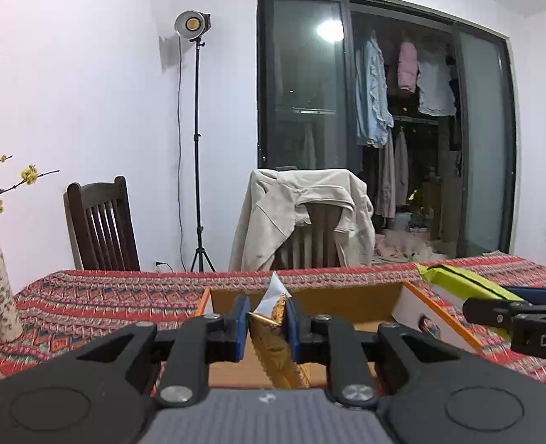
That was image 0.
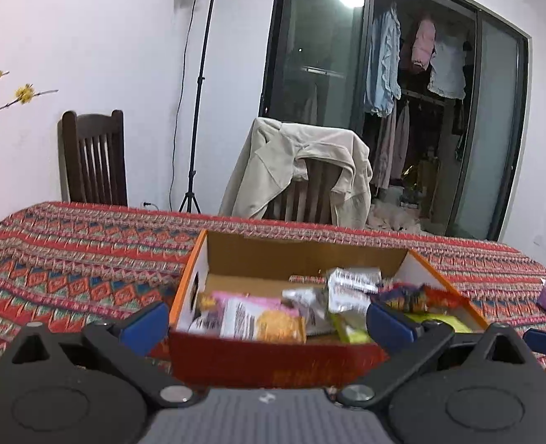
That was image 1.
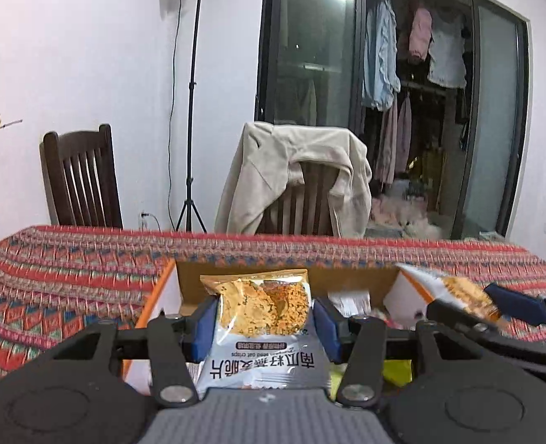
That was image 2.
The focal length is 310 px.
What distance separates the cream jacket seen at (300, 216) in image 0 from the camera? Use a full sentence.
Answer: The cream jacket seen at (300, 216) in image 0 appears at a camera distance of 1.27 m.
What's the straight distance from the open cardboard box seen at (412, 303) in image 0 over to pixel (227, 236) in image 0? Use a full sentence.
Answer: distance from the open cardboard box seen at (412, 303) in image 0 to pixel (227, 236) in image 0 is roughly 1.59 m
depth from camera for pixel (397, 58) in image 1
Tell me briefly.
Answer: The depth at pixel (397, 58) in image 1 is 2.32 m.
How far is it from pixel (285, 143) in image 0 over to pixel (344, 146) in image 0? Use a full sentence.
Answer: Pixel (285, 143) in image 0 and pixel (344, 146) in image 0 are 0.41 m apart.
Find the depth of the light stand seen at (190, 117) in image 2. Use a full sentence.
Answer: Measured from the camera, the light stand seen at (190, 117) in image 2 is 1.65 m away.
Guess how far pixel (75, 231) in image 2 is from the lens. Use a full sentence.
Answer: The camera is separated from pixel (75, 231) in image 2 by 0.61 m.
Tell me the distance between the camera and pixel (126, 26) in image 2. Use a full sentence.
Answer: Relative to the camera, pixel (126, 26) in image 2 sits at a depth of 1.04 m.
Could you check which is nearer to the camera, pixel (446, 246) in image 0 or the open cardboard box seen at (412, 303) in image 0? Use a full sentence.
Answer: For pixel (446, 246) in image 0 versus the open cardboard box seen at (412, 303) in image 0, closer to the camera is the open cardboard box seen at (412, 303) in image 0.
